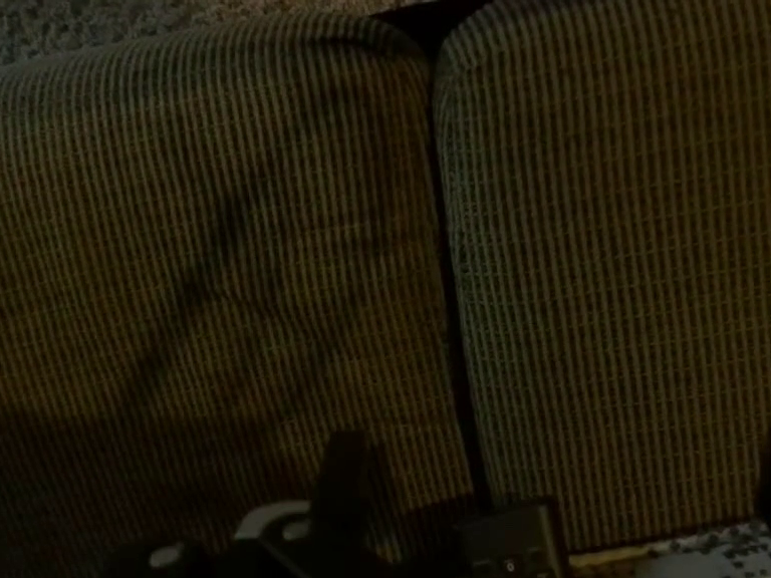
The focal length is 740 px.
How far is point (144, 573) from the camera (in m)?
0.103
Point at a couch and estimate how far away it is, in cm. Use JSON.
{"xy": [551, 237], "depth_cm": 34.8}
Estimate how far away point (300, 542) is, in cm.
11.1
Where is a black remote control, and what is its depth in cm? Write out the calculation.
Position in the image: (511, 540)
Endpoints: (468, 574), (565, 555)
Span in the image = sqrt((565 - 468)**2 + (574 - 555)**2) = 99 px
True span ~ 4.4 cm
Depth = focal length * true span / span in the image = 740 * 4.4 / 99 = 32.9 cm
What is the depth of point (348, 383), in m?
0.392
